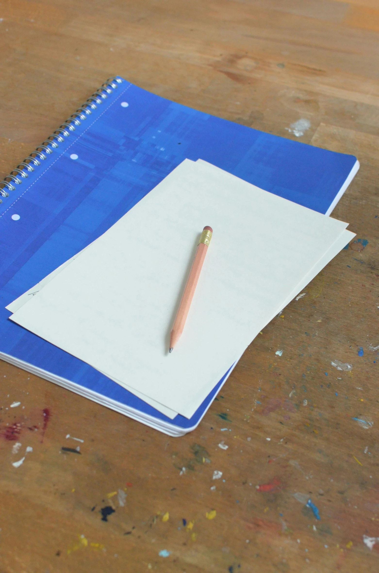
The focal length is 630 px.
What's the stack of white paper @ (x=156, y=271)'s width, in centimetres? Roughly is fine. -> 13 cm
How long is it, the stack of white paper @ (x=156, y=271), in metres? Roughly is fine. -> 0.21 m
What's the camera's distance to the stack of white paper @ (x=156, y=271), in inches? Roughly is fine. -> 18 in
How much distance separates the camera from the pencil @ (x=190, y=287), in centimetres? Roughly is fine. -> 44 cm
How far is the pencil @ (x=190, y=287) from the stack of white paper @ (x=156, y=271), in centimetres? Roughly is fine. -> 3 cm
